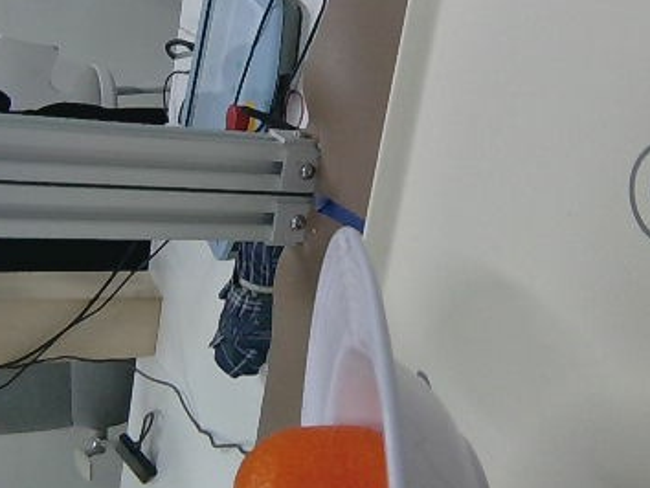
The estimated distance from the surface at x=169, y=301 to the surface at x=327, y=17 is 729 millimetres.
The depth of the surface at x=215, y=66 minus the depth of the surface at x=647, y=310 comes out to 638 millimetres.
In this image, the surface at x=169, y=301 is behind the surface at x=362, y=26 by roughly 701 millimetres.
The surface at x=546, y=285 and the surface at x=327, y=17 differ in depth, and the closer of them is the surface at x=546, y=285.
